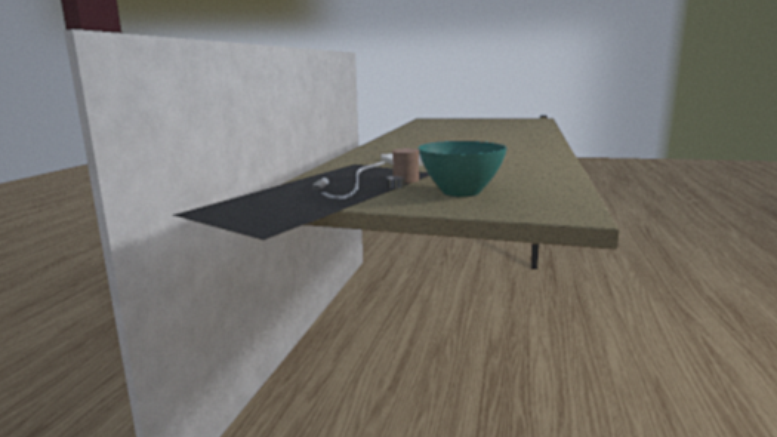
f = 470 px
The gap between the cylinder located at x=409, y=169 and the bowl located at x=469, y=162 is 1.7 inches.
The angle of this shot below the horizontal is 18 degrees.
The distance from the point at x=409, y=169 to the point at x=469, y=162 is 7.0 inches.
